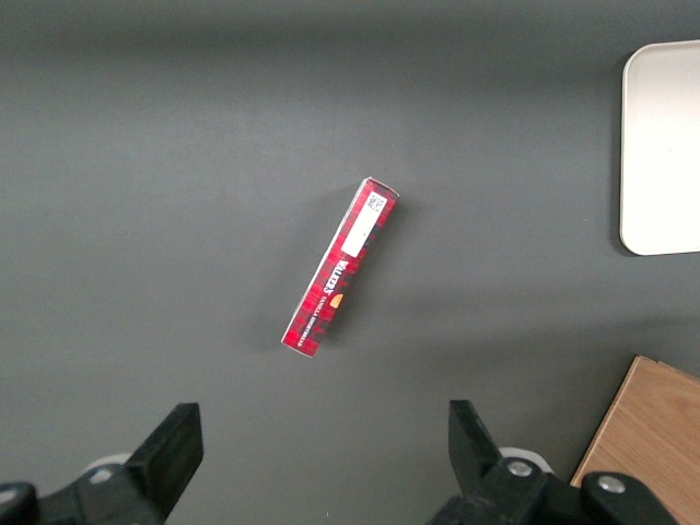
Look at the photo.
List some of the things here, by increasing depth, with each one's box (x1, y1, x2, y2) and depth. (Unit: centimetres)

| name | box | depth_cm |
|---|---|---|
| red plaid shortbread box | [281, 178, 398, 357] | 46.8 |
| white plastic tray | [620, 40, 700, 255] | 55.7 |

